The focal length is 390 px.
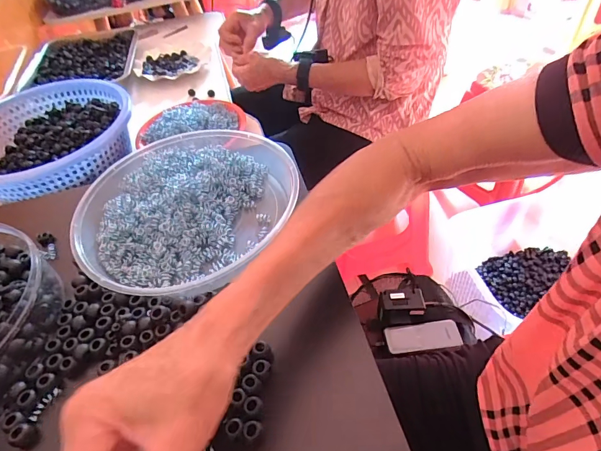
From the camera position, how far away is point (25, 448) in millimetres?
295

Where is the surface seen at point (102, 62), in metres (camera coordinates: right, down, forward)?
(-0.491, -0.403, 0.967)

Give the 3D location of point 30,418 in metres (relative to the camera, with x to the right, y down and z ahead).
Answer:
(-0.209, 0.149, 0.303)

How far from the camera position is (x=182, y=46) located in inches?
40.57

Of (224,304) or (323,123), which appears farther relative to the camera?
(323,123)

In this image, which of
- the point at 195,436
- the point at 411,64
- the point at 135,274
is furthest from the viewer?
the point at 411,64

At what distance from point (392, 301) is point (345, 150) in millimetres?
333

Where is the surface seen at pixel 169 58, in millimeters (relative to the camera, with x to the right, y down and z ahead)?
(-332, -425, 993)

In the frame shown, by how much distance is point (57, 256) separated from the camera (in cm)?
42.3

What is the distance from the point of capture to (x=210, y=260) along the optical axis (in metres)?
0.390

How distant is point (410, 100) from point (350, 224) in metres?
0.579

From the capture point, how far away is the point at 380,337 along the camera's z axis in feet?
2.553

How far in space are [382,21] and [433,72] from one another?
0.190 metres

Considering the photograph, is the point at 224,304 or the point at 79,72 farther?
the point at 79,72

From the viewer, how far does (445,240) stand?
123.8cm

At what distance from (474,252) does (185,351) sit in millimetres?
1229

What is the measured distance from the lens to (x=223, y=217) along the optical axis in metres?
0.420

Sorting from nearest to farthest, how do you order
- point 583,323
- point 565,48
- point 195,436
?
point 195,436
point 583,323
point 565,48

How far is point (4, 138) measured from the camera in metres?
0.697

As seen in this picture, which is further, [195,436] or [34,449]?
[34,449]

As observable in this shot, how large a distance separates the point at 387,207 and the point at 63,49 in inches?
42.68

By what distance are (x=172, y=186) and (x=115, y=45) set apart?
86.5cm

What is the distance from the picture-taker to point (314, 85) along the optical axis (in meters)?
0.784
